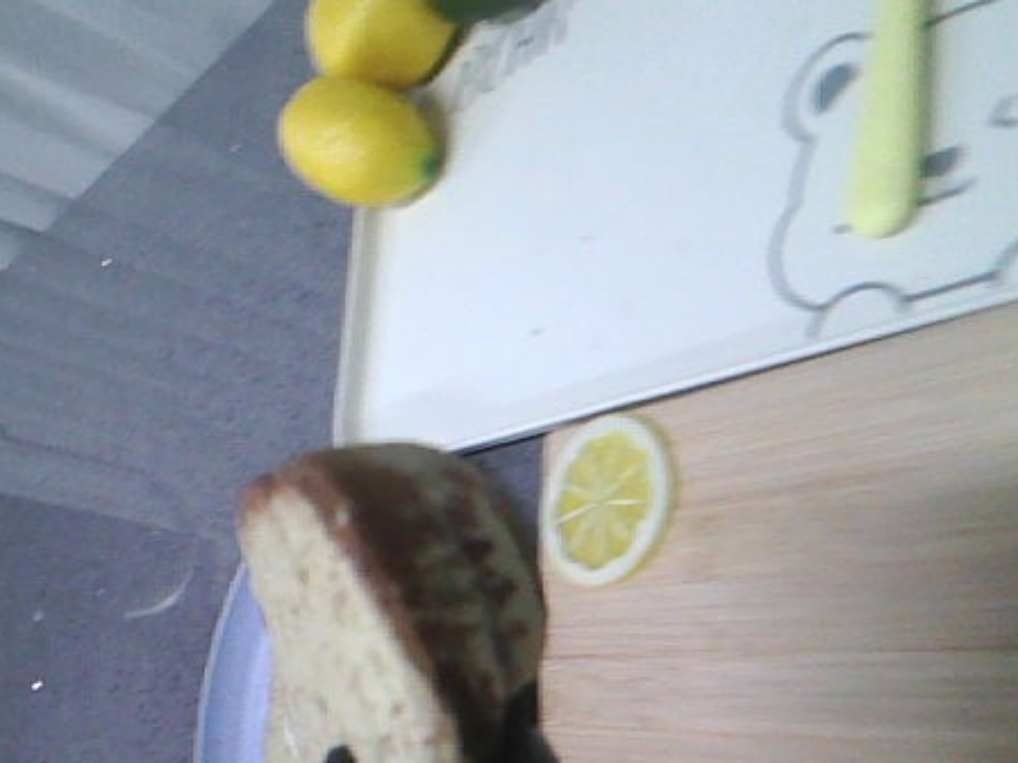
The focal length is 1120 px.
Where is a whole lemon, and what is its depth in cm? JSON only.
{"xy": [360, 141], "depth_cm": 51.8}
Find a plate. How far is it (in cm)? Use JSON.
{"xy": [237, 668], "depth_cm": 55.8}
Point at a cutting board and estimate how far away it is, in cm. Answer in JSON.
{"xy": [860, 716], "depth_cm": 28.6}
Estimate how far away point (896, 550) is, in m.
0.288
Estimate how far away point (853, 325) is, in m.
0.329
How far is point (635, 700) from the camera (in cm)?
34.7
